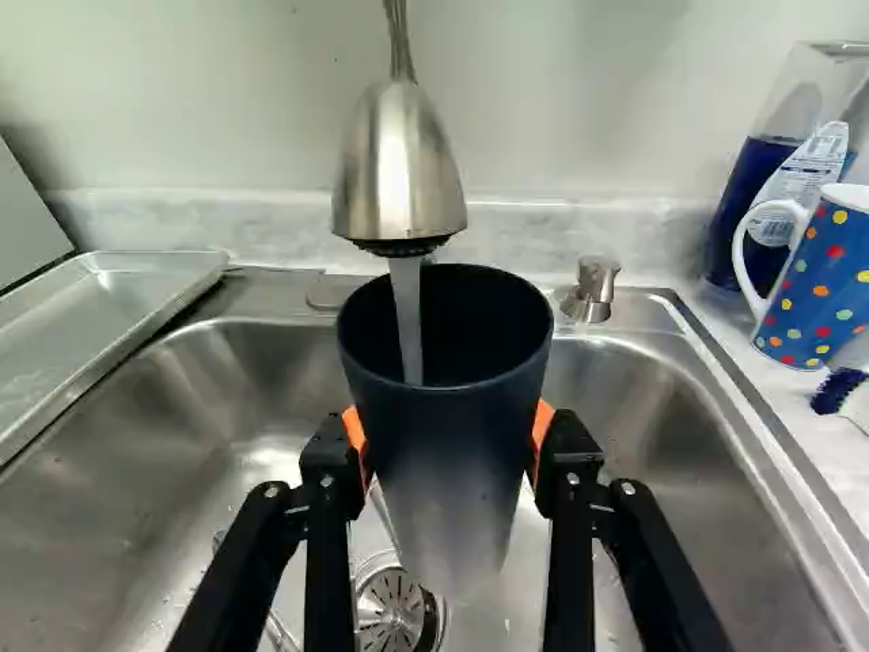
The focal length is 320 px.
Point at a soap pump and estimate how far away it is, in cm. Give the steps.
Pixel: (594, 287)
Endpoints: (582, 322), (596, 256)
Size in the image = sqrt((596 - 582)^2 + (322 - 256)^2) = 67 px
Actual size ≈ 6.9 cm
Depth = focal length * actual size / size in the image = 320 * 6.9 / 67 = 33.0 cm
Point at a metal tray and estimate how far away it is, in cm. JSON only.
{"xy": [95, 326], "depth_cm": 35.3}
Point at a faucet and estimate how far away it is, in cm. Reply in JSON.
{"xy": [399, 170], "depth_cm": 11.0}
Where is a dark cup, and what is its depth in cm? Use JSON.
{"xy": [447, 462], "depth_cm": 11.0}
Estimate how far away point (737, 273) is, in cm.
30.6
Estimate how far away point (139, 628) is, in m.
0.300
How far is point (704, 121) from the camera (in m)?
0.331
